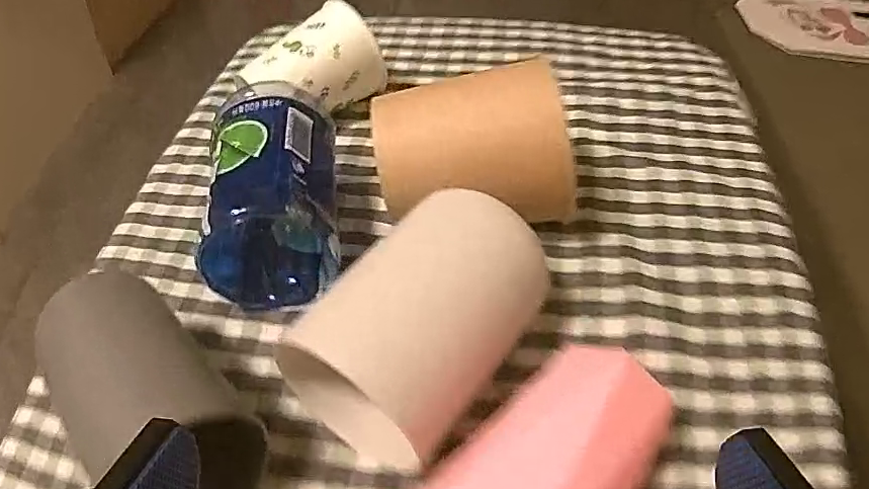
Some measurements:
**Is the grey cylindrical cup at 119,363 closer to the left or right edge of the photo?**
Left.

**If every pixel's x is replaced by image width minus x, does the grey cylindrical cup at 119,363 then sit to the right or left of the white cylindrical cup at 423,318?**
Right.

